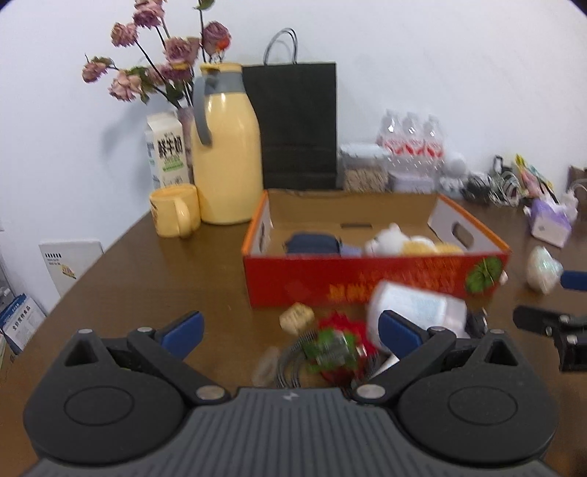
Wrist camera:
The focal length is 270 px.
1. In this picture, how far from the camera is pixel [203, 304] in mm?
310
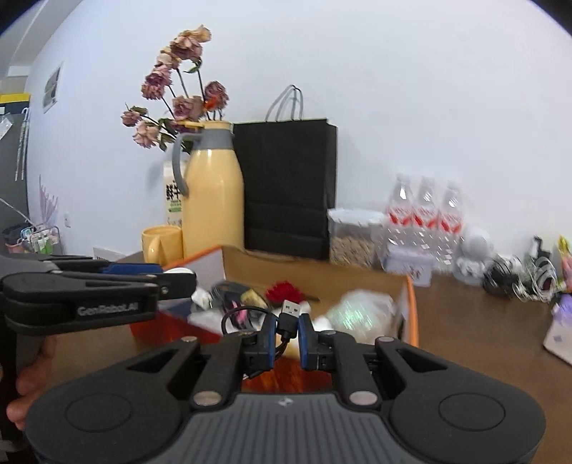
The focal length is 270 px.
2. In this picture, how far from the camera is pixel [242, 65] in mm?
626
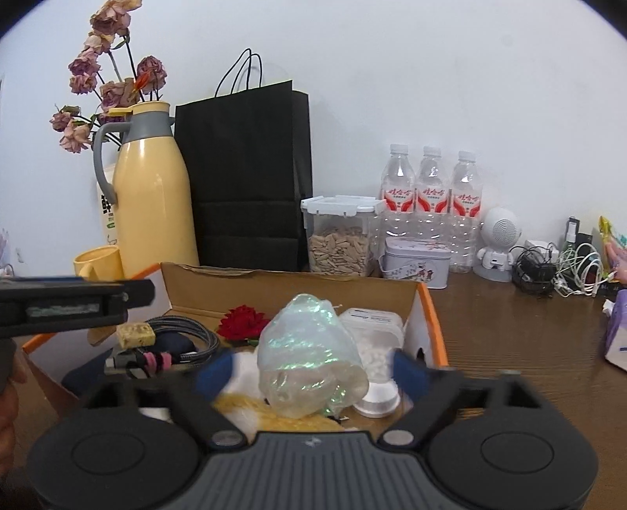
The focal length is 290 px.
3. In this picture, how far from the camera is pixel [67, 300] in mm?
94
